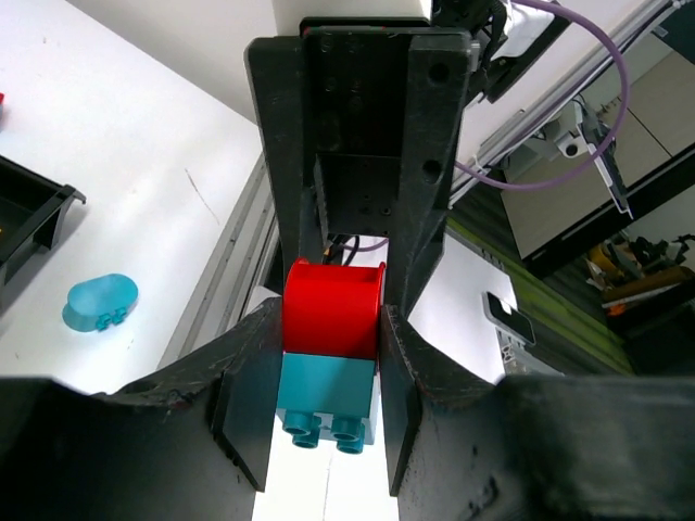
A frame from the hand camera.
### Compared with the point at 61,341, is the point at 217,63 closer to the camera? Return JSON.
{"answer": false}

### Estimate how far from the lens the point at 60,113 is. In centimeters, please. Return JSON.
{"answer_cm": 53.7}

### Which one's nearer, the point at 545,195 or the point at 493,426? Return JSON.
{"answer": "point at 493,426"}

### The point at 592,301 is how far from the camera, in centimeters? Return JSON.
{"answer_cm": 404.9}

